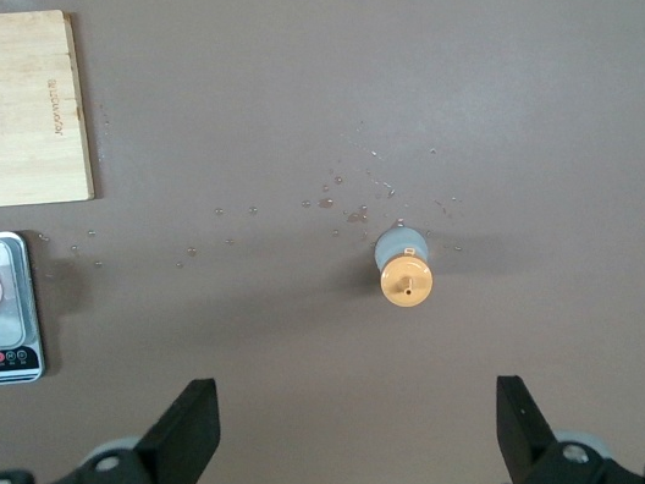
- the translucent whitish squeeze bottle sideways distance from gripper (inches; use signs: + is right): 1.1
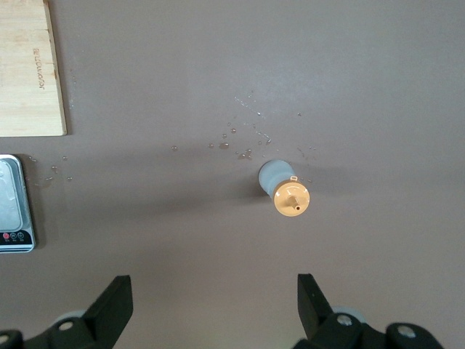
- the translucent whitish squeeze bottle sideways distance from gripper (inches; positive means right): 3.4
